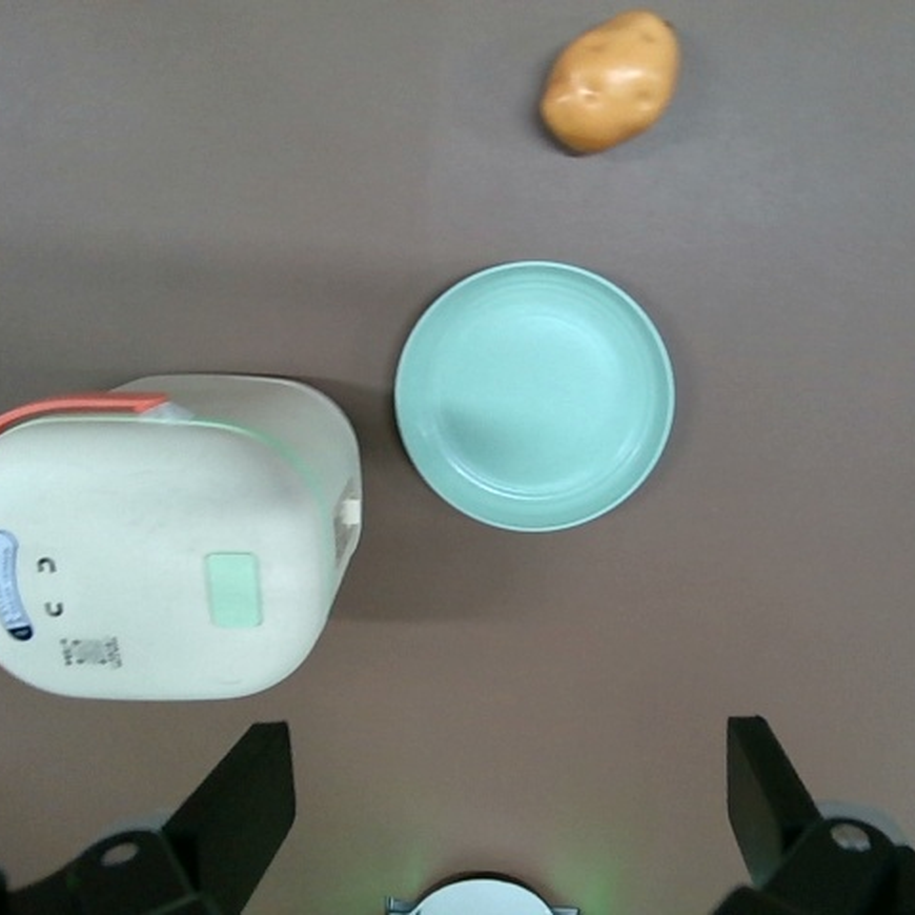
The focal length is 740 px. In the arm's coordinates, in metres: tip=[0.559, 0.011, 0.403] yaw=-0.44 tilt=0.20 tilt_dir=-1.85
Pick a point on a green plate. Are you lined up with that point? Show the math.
Green plate: pixel (536, 376)
Where the gripper would land: (531, 357)
Error right in the image: about 0.003 m
Error up in the image: about -0.014 m
Image right, in the arm's axes = (cos(yaw), sin(yaw)) = (cos(-0.44), sin(-0.44)) = (0.905, -0.426)
Image up, in the arm's axes = (-sin(yaw), cos(yaw)) = (0.426, 0.905)
Move = error right * image right + error up * image up = 0.003 * (0.905, -0.426) + (-0.014) * (0.426, 0.905) = (-0.003, -0.014) m
Goal = tip + move = (0.559, 0.011) + (-0.003, -0.014) = (0.556, -0.003) m
Distance to move = sqrt((-0.003)^2 + (-0.014)^2) = 0.014 m
Lined up (within 0.02 m)? 0.014 < 0.02, so yes
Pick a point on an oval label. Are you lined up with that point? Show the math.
Oval label: pixel (2, 544)
Where the gripper would land: (531, 357)
Error right in the image: about -0.271 m
Error up in the image: about -0.051 m
Image right, in the arm's axes = (cos(yaw), sin(yaw)) = (cos(-0.44), sin(-0.44)) = (0.905, -0.426)
Image up, in the arm's axes = (-sin(yaw), cos(yaw)) = (0.426, 0.905)
Move = error right * image right + error up * image up = -0.271 * (0.905, -0.426) + (-0.051) * (0.426, 0.905) = (-0.267, 0.069) m
Goal = tip + move = (0.559, 0.011) + (-0.267, 0.069) = (0.292, 0.080) m
Distance to move = sqrt((-0.267)^2 + 0.069^2) = 0.276 m
Lined up (within 0.02 m)? 0.276 >= 0.02, so no
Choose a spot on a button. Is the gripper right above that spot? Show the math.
Button: pixel (235, 605)
Where the gripper would land: (531, 357)
Error right in the image: about -0.161 m
Error up in the image: about -0.093 m
Image right, in the arm's axes = (cos(yaw), sin(yaw)) = (cos(-0.44), sin(-0.44)) = (0.905, -0.426)
Image up, in the arm's axes = (-sin(yaw), cos(yaw)) = (0.426, 0.905)
Move = error right * image right + error up * image up = -0.161 * (0.905, -0.426) + (-0.093) * (0.426, 0.905) = (-0.185, -0.016) m
Goal = tip + move = (0.559, 0.011) + (-0.185, -0.016) = (0.374, -0.005) m
Distance to move = sqrt((-0.185)^2 + (-0.016)^2) = 0.186 m
Lined up (within 0.02 m)? 0.186 >= 0.02, so no
